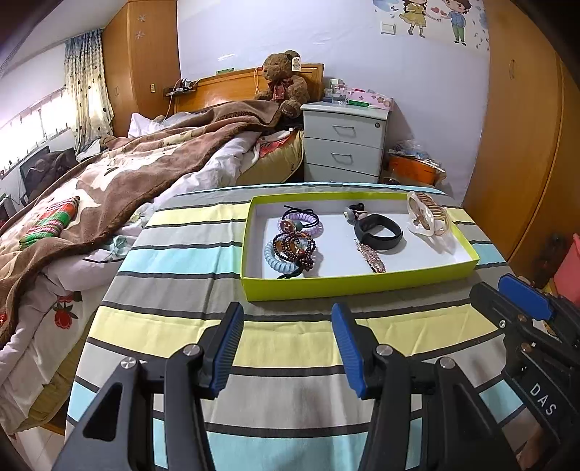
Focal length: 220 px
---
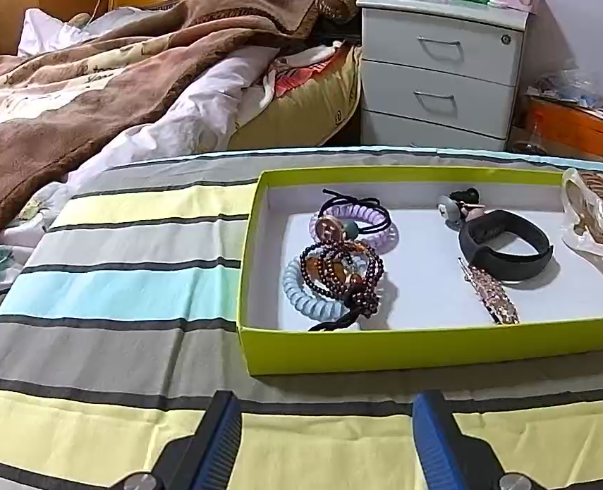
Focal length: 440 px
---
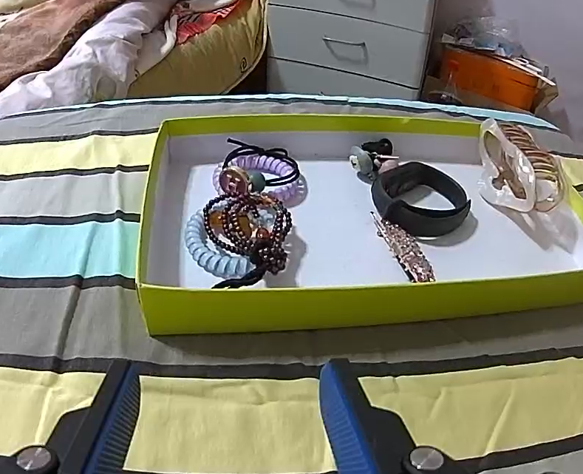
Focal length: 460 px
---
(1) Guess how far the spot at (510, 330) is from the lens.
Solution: ~22 cm
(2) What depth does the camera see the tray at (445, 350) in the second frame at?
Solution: ~19 cm
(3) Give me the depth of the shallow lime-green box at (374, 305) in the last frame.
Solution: ~20 cm
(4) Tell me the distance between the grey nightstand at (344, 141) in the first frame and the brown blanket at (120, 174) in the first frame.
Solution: ~95 cm
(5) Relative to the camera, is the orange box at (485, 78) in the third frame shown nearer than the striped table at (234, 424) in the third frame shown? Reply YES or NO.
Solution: NO
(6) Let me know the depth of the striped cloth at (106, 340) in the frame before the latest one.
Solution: ~23 cm
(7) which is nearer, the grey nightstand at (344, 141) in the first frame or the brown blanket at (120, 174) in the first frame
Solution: The brown blanket
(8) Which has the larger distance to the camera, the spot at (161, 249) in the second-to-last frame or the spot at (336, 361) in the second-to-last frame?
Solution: The spot at (161, 249) in the second-to-last frame
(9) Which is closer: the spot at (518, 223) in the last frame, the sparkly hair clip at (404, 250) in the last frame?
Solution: The sparkly hair clip at (404, 250) in the last frame
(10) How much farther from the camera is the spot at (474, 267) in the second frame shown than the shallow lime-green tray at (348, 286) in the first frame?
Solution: 5 cm
